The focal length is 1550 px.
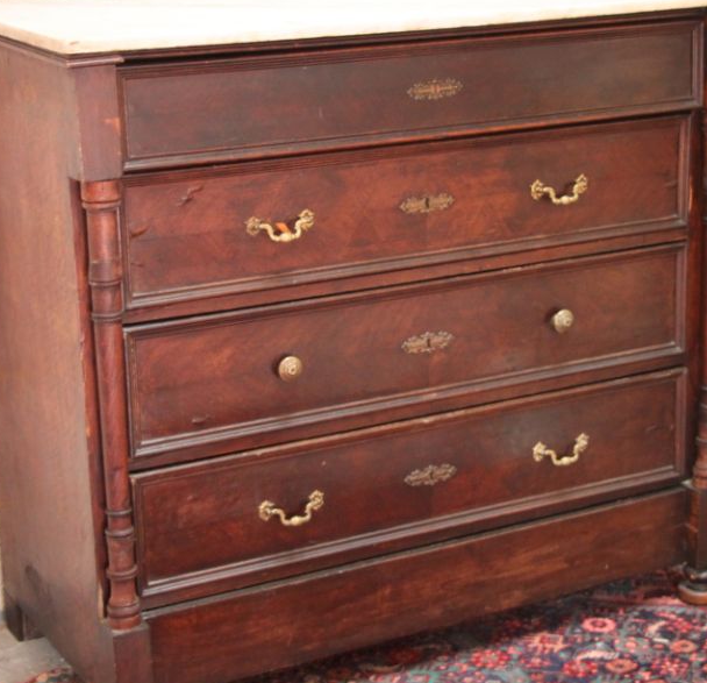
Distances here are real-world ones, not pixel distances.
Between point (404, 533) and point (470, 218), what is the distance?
0.53 meters

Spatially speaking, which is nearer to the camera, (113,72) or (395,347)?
(113,72)

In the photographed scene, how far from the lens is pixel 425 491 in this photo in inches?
102

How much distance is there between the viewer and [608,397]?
2707 millimetres

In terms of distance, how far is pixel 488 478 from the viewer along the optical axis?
8.64 ft

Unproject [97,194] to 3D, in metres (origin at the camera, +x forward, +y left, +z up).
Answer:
(2.15, 0.35, 0.20)

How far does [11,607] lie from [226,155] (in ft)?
3.45

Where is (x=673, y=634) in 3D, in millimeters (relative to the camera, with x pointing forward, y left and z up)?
(2794, -577, -528)

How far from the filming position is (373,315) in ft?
8.05

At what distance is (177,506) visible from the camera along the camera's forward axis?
237 cm

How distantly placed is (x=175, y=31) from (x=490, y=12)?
0.51 metres

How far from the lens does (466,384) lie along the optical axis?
101 inches

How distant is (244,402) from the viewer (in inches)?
93.9

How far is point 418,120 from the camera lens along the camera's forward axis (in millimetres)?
2384

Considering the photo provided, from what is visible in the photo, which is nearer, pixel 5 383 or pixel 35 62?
pixel 35 62

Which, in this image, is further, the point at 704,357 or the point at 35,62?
the point at 704,357

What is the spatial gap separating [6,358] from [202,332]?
0.46m

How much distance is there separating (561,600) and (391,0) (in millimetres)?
1156

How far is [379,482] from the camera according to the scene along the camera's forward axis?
253 cm

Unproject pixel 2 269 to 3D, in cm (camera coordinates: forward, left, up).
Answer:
(254, 57, 12)

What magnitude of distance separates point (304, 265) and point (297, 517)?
0.40 meters
